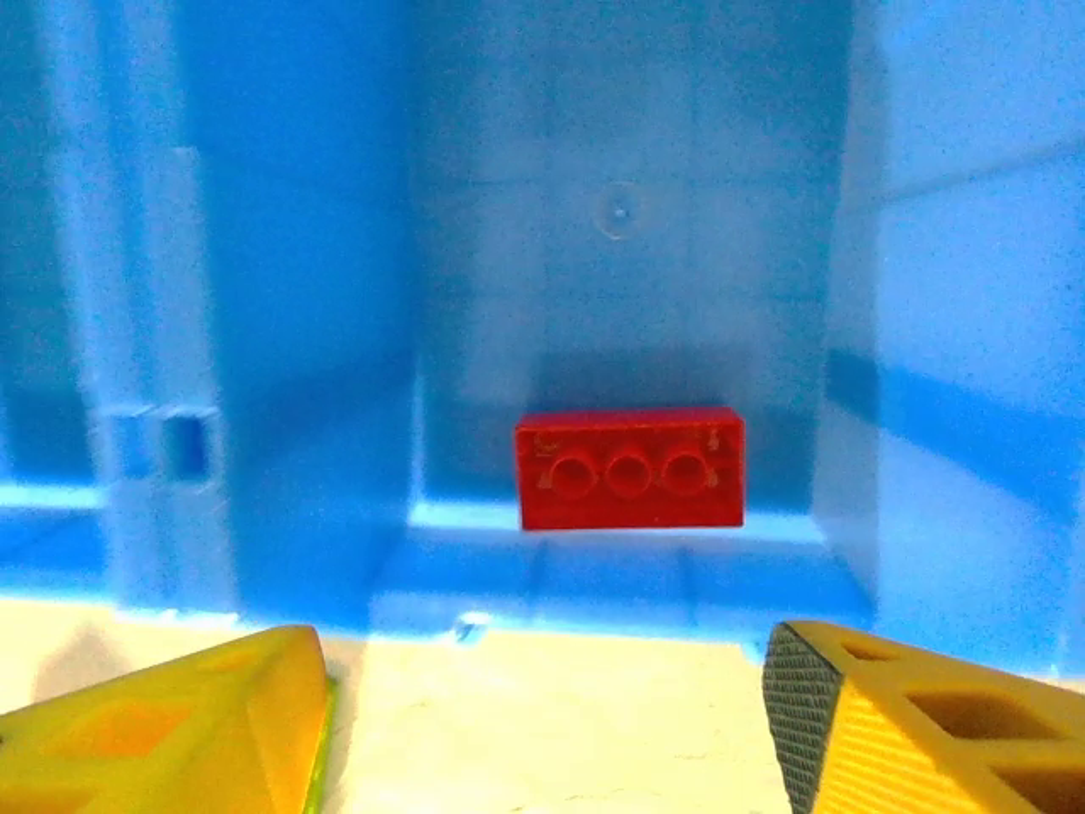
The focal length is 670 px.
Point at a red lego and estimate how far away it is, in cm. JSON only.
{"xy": [650, 467], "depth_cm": 18.8}
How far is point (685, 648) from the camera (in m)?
0.23
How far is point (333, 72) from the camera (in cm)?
14.6
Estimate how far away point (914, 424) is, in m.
0.15
